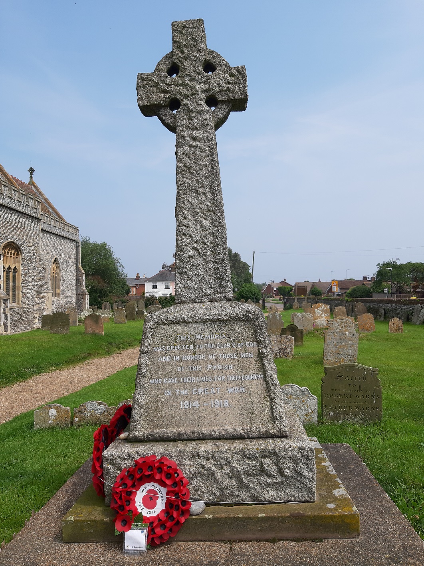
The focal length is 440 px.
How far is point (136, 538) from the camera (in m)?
2.485
